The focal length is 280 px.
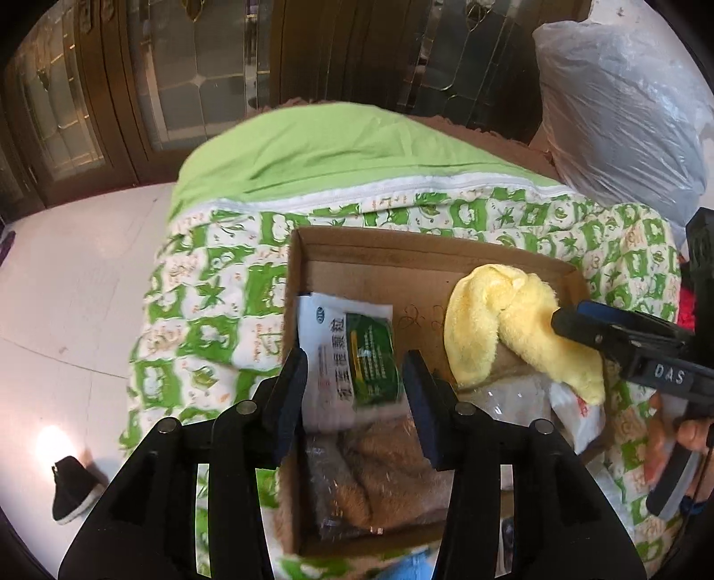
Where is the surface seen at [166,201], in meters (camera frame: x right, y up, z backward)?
(-0.701, 0.340, -0.818)

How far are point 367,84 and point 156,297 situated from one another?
33.30 inches

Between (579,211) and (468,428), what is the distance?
1.164 feet

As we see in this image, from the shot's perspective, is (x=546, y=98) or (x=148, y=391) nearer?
(x=148, y=391)

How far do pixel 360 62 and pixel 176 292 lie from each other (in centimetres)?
82.4

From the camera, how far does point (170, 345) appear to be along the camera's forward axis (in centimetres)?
16.4

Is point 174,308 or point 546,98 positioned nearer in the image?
point 174,308

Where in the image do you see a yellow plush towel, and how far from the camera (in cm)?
[504, 321], 18.0 cm

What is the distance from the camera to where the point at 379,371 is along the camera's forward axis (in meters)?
0.16

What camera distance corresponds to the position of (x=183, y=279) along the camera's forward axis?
0.19m

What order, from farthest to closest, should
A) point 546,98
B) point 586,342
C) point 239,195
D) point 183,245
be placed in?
point 546,98 → point 239,195 → point 183,245 → point 586,342

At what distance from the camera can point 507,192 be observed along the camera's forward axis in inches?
9.80

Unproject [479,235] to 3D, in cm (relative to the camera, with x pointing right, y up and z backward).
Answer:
(12.6, 5.7, -25.2)

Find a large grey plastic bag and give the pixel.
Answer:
(625, 111)

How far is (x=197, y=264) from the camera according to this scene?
20.3cm

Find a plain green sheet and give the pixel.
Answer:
(321, 147)

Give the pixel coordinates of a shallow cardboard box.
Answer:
(428, 258)

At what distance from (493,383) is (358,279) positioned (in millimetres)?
124

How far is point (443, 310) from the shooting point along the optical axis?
0.21m

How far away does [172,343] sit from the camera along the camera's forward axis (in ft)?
0.54

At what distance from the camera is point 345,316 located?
0.17 meters

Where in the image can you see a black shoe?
(72, 486)

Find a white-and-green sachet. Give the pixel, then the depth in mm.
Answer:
(352, 357), 161 mm
